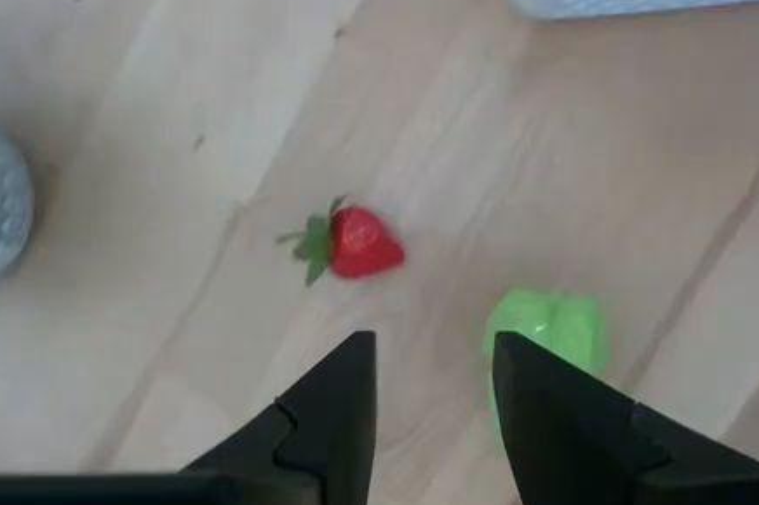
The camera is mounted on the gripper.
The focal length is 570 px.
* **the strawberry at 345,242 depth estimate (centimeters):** 23.5
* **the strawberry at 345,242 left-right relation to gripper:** left
